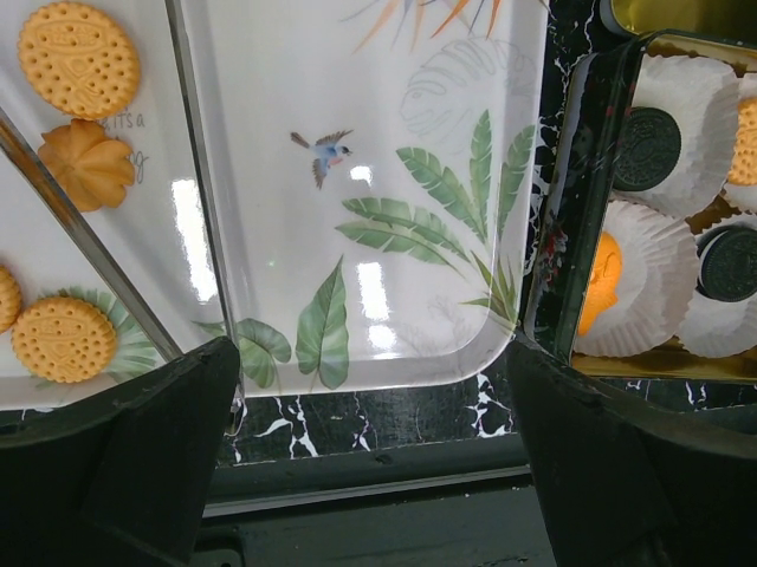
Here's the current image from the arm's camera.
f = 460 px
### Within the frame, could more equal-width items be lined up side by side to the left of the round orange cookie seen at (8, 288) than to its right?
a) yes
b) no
b) no

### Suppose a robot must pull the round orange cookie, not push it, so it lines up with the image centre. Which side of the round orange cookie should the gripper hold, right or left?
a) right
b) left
a) right

